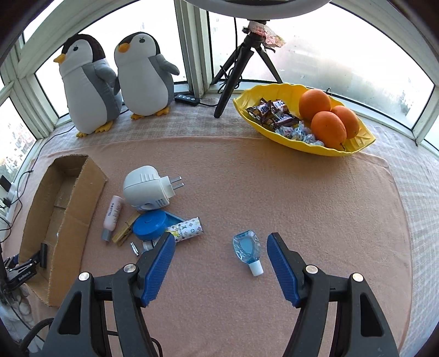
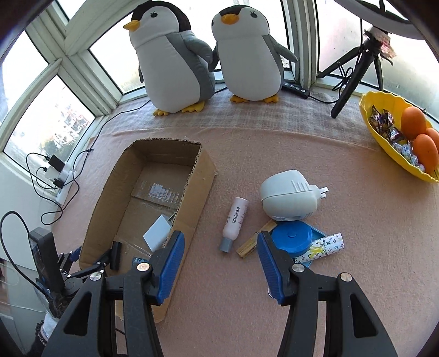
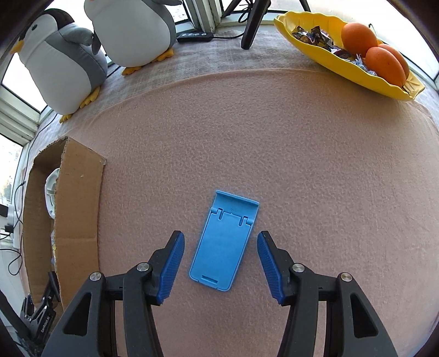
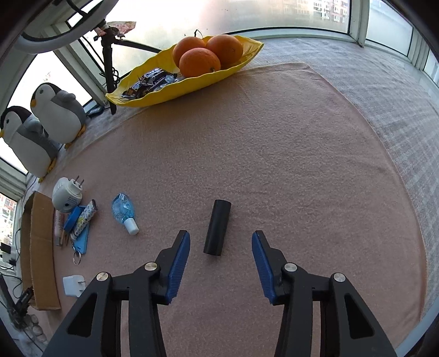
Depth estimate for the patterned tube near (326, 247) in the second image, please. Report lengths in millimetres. around 164 mm
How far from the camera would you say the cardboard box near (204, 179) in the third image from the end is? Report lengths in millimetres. around 229 mm
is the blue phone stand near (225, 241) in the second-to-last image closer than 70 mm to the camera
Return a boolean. false
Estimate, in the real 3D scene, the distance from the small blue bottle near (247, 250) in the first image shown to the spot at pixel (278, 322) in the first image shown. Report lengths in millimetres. around 107 mm
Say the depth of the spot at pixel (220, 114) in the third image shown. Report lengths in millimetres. around 161 mm
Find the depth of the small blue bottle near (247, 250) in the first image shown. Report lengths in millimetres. around 190 mm
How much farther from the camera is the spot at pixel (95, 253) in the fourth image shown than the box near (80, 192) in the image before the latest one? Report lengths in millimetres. 55 mm
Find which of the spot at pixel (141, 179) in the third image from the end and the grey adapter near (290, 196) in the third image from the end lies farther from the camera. the spot at pixel (141, 179) in the third image from the end
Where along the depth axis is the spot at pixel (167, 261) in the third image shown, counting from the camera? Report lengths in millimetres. around 83 mm
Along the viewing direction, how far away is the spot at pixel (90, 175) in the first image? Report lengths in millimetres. around 219 mm
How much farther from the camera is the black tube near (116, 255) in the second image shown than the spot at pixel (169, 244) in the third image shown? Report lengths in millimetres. 138 mm
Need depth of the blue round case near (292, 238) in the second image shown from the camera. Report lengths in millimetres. around 175 mm
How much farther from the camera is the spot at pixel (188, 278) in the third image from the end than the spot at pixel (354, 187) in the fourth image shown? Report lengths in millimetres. 65 mm
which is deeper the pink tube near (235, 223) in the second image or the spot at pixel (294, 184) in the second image the pink tube near (235, 223) in the second image
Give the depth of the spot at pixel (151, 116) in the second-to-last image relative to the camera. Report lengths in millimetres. around 178 mm
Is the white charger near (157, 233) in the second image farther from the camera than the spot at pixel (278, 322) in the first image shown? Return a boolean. true
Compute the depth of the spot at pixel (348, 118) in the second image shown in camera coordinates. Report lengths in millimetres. around 244 mm
